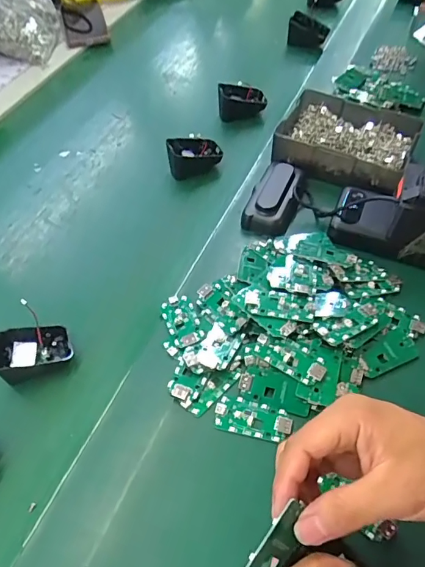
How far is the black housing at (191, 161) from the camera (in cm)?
57.6
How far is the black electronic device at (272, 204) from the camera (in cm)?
52.1
